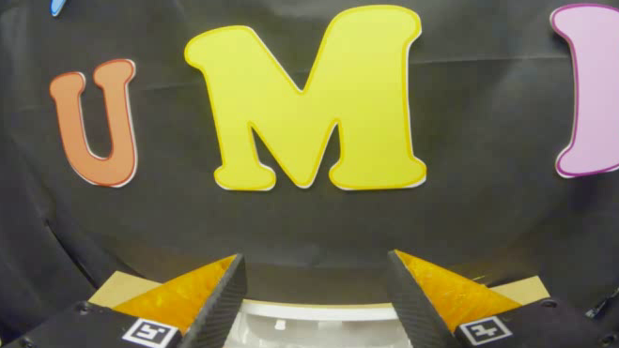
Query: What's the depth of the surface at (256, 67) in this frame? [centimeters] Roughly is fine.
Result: 40
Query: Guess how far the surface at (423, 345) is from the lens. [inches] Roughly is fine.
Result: 3
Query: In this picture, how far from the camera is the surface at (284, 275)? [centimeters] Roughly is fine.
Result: 56
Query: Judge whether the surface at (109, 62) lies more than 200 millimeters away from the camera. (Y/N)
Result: Y
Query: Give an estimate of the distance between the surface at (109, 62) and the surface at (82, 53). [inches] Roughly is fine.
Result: 4
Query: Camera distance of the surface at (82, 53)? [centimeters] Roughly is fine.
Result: 45
